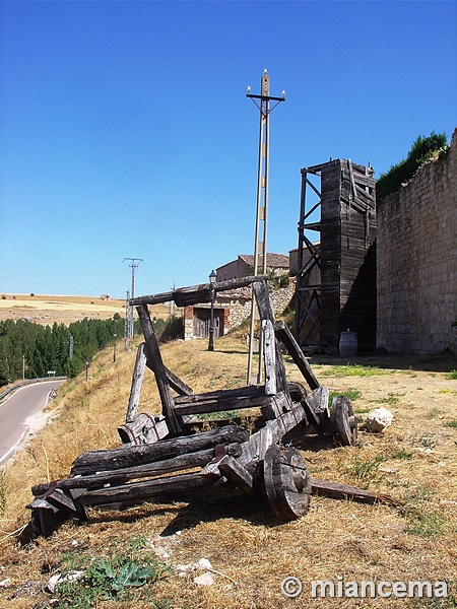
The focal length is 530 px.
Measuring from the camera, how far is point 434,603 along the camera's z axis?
282 centimetres

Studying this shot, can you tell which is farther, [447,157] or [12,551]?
[447,157]

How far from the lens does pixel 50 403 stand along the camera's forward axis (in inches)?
1698

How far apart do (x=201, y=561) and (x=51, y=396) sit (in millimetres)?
49110

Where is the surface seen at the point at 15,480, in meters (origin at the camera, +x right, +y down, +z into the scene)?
(-3.45, 2.86, 8.67)

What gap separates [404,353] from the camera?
55.8 ft

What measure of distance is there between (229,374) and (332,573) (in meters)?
10.2

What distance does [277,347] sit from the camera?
5477mm

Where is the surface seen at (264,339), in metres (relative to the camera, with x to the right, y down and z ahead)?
(0.35, 0.34, 5.25)

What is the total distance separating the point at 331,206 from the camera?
2098 centimetres

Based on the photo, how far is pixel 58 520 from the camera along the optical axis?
172 inches

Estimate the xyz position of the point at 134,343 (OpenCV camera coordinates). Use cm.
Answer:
(-741, 308, 4216)

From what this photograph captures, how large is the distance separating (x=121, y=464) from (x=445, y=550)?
8.03 ft

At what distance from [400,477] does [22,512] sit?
3.84 m

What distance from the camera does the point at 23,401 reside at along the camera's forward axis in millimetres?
52719

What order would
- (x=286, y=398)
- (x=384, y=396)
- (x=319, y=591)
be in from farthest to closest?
(x=384, y=396)
(x=286, y=398)
(x=319, y=591)

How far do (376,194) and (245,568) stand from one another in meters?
19.7

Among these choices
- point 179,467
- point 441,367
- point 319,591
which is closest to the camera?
point 319,591

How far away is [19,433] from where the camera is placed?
33.7 meters

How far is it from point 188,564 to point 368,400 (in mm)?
5121

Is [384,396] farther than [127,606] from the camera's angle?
Yes

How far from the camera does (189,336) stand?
32.0 meters

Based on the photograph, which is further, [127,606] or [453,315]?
[453,315]
